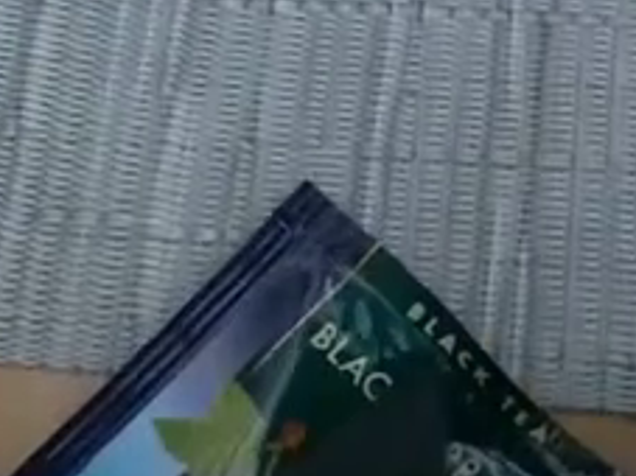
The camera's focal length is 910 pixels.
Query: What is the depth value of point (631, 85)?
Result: 9.6 centimetres
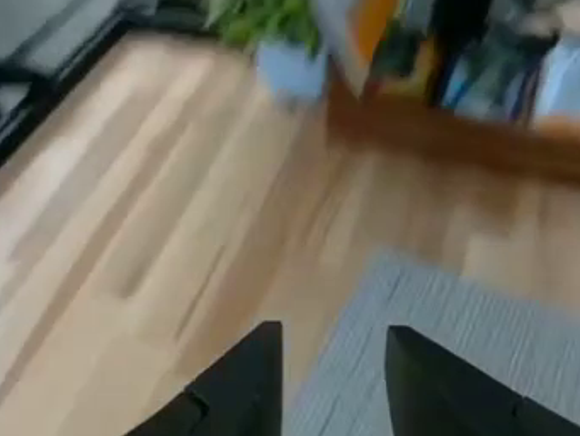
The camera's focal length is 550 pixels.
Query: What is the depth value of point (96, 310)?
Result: 38.9 centimetres
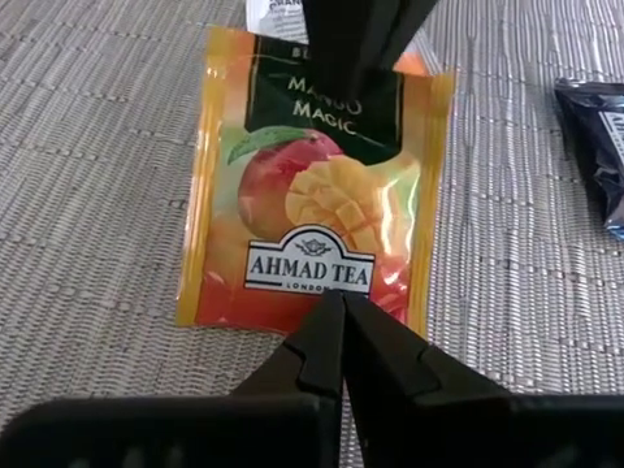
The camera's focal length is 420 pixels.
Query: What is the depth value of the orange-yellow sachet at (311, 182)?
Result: 10.7 centimetres
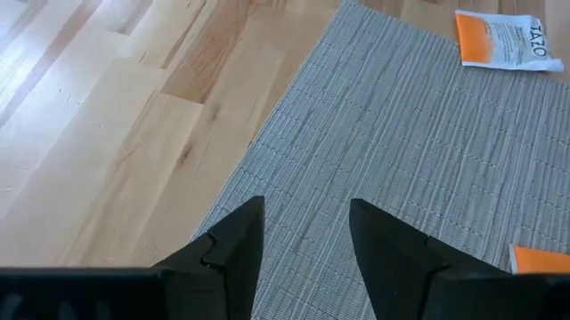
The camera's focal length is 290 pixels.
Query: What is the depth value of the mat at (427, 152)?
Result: 21.3 centimetres
